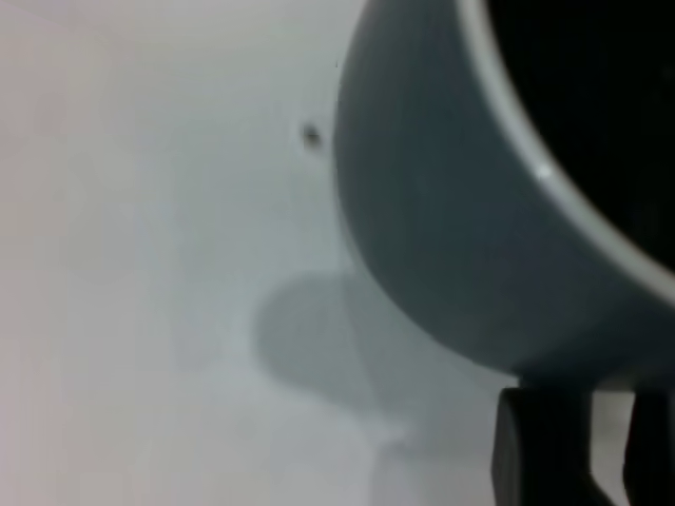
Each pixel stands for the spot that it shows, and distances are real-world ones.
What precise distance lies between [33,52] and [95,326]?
0.072 m

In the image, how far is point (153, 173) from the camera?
0.165m

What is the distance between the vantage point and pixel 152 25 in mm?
170

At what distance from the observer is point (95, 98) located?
0.166 metres

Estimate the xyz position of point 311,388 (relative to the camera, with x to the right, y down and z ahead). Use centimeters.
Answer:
(-0.5, 3.3, 16.3)

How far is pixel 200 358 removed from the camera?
0.161m

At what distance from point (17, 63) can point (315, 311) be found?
99mm

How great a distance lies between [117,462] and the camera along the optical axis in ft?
0.513

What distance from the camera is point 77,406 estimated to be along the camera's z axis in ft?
0.515

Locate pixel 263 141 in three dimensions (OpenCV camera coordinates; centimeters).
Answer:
(-1.8, -3.1, 16.9)

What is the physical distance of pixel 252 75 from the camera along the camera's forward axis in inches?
6.73

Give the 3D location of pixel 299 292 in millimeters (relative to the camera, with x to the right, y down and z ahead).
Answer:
(-8, 9, 166)

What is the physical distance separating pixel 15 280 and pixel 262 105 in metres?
0.076

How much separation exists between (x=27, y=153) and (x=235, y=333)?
6.9 cm

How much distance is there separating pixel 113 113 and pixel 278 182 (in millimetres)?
46

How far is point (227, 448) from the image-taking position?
0.159 metres

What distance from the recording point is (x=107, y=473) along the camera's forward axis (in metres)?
0.156

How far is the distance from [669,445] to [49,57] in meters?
0.165
